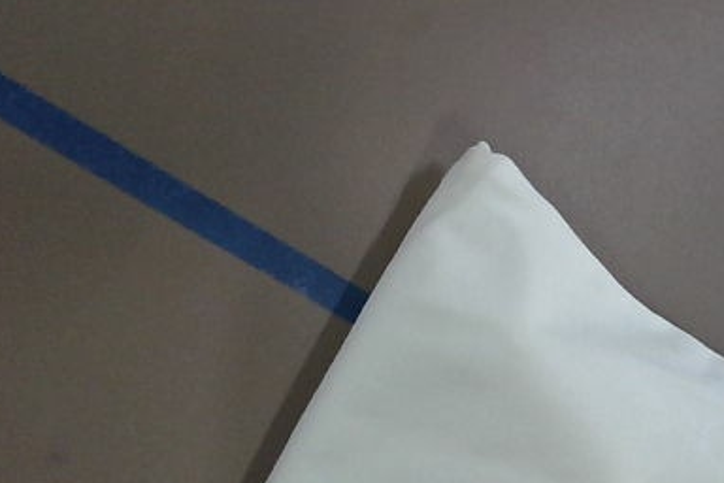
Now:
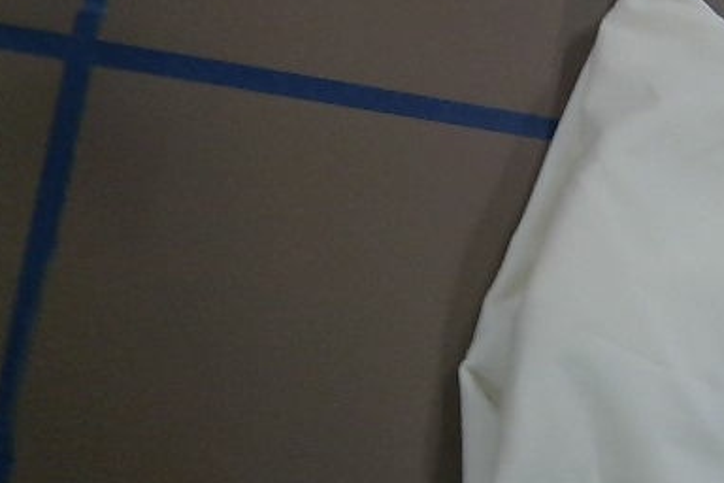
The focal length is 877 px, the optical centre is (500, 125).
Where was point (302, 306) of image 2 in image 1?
out of view
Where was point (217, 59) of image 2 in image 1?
out of view
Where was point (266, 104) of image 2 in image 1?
out of view
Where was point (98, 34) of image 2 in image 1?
out of view
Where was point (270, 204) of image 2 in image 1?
out of view
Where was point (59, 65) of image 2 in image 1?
out of view
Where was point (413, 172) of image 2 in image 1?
out of view
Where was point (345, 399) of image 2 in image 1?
out of view
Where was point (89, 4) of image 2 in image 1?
out of view
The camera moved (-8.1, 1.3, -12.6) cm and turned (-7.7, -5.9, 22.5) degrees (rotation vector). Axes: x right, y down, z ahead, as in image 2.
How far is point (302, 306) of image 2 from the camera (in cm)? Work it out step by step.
In image 1: out of view, so can't triangulate
Depth ≈ 33.2 cm
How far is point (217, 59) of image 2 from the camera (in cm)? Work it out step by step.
In image 1: out of view, so can't triangulate
Depth ≈ 34.7 cm
